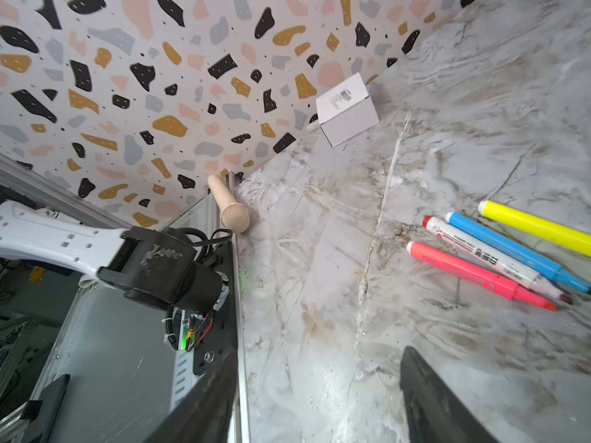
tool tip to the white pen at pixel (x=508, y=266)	199 mm.
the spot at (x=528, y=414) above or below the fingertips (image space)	Below.
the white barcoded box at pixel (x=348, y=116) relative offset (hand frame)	Right by 43 mm / up by 48 mm / forward by 377 mm.
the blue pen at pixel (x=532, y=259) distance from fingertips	212 mm.
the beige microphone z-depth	434 mm.
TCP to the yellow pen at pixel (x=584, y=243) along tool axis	109 mm.
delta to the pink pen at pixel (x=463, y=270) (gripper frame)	Right by 133 mm / down by 54 mm / forward by 126 mm.
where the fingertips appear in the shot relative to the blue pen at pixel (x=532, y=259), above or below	Below.
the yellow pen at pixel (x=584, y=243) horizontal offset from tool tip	Right by 210 mm.
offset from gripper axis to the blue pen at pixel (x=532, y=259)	Right by 177 mm / down by 33 mm.
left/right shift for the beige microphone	Left by 152 mm.
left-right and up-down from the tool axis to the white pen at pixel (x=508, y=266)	Right by 160 mm / down by 40 mm.
